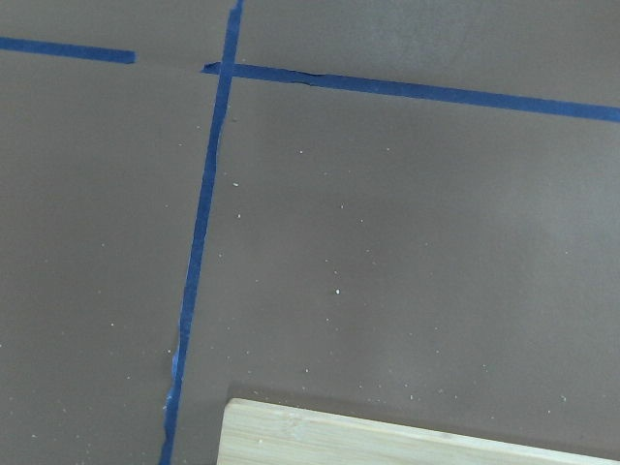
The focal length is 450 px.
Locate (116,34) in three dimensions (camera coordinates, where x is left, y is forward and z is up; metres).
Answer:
(0.150, 0.346, 0.152)

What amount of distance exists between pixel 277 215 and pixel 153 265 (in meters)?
0.102

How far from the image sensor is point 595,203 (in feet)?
1.037

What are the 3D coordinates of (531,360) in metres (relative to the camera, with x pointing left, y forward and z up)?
(-0.157, 0.318, -0.092)

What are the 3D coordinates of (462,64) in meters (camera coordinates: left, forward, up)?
(-0.110, 0.325, 0.121)

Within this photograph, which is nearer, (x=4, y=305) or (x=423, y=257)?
(x=423, y=257)

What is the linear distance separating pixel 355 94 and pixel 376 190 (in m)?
0.073

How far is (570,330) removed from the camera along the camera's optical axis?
316mm

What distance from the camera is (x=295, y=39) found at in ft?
1.098

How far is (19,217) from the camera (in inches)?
13.77

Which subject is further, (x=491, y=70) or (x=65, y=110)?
(x=65, y=110)

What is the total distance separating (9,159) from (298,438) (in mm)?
307

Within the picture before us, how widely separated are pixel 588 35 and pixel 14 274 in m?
0.465

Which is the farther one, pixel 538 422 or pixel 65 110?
pixel 65 110

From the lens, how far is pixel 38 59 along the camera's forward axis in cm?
35.0

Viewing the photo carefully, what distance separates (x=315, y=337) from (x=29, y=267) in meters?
0.229

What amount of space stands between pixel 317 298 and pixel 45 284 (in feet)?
0.696

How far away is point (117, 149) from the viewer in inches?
13.55

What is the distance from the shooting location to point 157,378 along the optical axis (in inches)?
13.35

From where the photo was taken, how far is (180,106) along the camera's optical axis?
13.42 inches

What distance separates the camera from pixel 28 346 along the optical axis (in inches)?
13.69
